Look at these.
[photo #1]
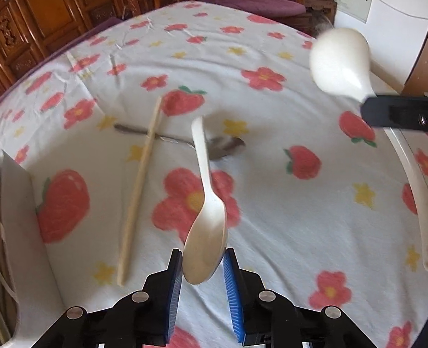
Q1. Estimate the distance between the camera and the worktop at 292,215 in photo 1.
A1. about 15.8 centimeters

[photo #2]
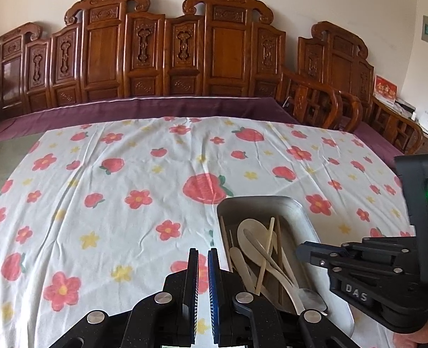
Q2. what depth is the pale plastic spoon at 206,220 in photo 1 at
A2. about 13.6 centimeters

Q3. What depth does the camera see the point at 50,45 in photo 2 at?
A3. about 87.4 centimeters

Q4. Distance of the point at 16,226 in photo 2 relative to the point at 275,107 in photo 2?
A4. about 116.1 centimeters

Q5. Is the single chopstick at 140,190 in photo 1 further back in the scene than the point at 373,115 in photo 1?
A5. yes

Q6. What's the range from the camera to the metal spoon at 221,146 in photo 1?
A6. about 18.7 centimeters

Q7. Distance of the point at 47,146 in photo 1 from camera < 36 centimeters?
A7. yes

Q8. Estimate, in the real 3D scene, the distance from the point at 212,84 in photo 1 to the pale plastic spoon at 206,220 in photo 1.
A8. about 17.8 centimeters

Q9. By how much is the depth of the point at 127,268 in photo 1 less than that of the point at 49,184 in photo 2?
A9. 19.8 centimeters

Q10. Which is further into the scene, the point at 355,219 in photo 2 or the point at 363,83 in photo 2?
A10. the point at 363,83 in photo 2

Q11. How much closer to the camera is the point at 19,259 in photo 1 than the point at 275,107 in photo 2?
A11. 99.3 centimeters

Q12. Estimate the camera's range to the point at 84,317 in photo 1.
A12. about 5.4 centimeters

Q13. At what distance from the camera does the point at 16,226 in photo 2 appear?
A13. about 25.0 centimeters

